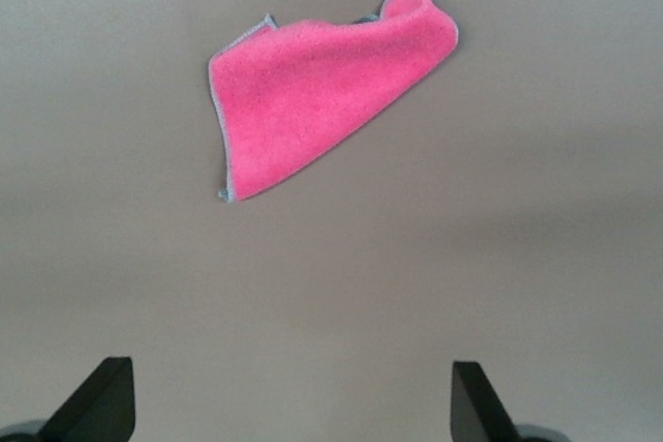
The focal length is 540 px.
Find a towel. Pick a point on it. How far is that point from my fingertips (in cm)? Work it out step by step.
Where the fingertips would meet: at (298, 371), depth ≈ 16.4 cm
Towel: at (294, 88), depth ≈ 52.1 cm
Ahead = object depth - fingertip depth = 52.1 - 16.4 = 35.7 cm
Right of the fingertips ≈ -2.7 cm
Down from the fingertips ≈ -14.3 cm
Distance = √(ahead² + right² + down²) = √(35.7² + (-2.7)² + (-14.3)²) = 38.6 cm
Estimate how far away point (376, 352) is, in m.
0.595
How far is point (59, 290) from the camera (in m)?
0.575
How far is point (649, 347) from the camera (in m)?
0.597
